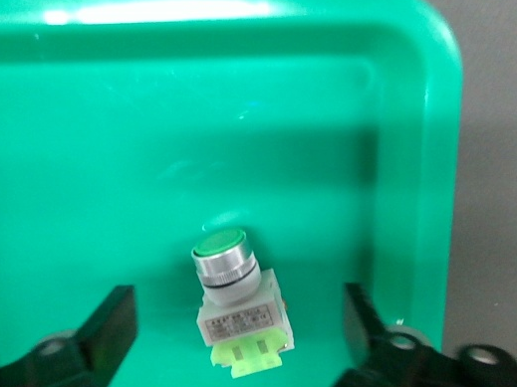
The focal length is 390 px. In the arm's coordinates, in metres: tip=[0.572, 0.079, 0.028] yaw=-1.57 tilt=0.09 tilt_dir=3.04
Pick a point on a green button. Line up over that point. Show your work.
Green button: at (234, 303)
Where the gripper would land: (241, 303)
Gap right in the picture ~ -0.003 m
Gap up in the picture ~ -0.001 m
Picture right, in the arm's axes = (cos(yaw), sin(yaw)) = (cos(-1.57), sin(-1.57)) = (0.001, -1.000)
Picture up, in the arm's axes = (-sin(yaw), cos(yaw)) = (1.000, 0.001)
Move = gap right * picture right + gap up * picture up = -0.003 * (0.001, -1.000) + (-0.001) * (1.000, 0.001) = (-0.001, 0.003) m
New position = tip + move = (0.572, 0.079) + (-0.001, 0.003) = (0.571, 0.082) m
Distance to move = sqrt((-0.001)**2 + 0.003**2) = 0.003 m
Lined up already (within 0.02 m)? 0.003 < 0.02, so yes
